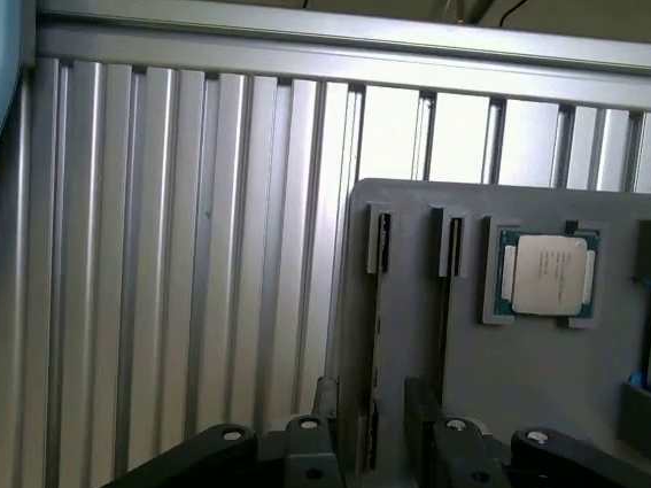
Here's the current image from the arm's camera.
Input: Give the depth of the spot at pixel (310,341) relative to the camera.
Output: About 256 millimetres.
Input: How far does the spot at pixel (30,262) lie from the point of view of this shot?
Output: About 255 millimetres.
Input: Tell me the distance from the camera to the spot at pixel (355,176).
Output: About 254 millimetres.
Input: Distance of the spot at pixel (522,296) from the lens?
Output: About 235 millimetres.
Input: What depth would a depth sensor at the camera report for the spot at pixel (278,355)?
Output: About 256 millimetres.
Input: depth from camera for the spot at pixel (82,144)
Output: About 253 millimetres.
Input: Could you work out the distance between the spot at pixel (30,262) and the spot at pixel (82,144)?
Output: About 73 millimetres.
